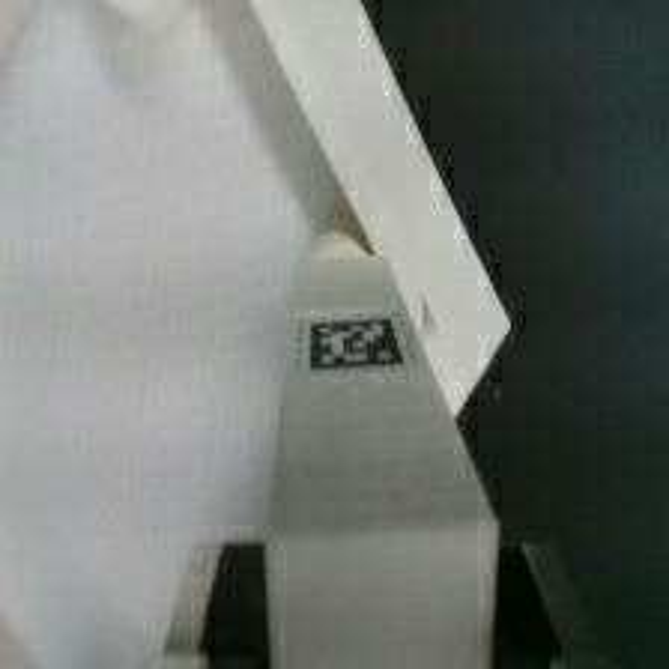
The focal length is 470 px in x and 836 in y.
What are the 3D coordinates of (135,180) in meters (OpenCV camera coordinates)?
(-0.078, -0.032, 0.182)

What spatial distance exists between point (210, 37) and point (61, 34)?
0.054 metres

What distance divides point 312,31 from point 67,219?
0.103 metres

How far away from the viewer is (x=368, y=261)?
0.558 ft

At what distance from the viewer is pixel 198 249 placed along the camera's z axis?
0.188 metres

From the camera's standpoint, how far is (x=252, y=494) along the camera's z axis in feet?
0.663

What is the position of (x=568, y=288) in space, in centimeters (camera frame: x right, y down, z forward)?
(9.9, -1.0, 20.5)

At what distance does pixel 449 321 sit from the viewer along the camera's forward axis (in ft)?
0.573

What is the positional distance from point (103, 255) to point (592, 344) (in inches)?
8.13

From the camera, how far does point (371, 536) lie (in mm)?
65

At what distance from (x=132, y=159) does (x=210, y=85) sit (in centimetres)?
3.4

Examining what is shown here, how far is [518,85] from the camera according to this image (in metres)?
0.193

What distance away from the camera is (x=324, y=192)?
18.9 cm

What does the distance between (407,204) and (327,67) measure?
0.039m

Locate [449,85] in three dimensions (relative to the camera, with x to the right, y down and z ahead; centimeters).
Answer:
(4.4, -5.5, 19.0)

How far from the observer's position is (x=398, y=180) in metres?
0.167

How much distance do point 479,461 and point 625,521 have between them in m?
0.074

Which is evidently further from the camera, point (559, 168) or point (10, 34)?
point (559, 168)

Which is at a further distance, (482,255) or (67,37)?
(482,255)

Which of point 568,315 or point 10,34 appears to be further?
point 568,315

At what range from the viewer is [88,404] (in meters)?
0.191
